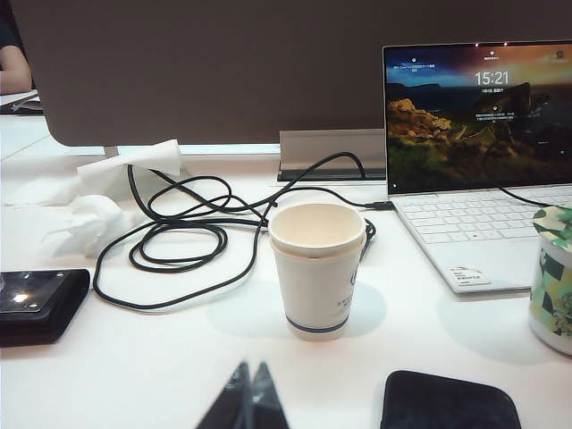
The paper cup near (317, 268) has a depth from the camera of 28 cm.
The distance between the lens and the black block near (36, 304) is 34 cm.
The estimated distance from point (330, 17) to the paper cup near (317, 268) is 49 cm.
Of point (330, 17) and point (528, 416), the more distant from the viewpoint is point (330, 17).
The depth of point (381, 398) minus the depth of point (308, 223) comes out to -5 cm.
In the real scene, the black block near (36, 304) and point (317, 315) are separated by 23 cm, point to point.
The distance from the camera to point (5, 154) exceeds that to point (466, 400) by 52 cm.
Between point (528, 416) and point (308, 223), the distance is 20 cm.
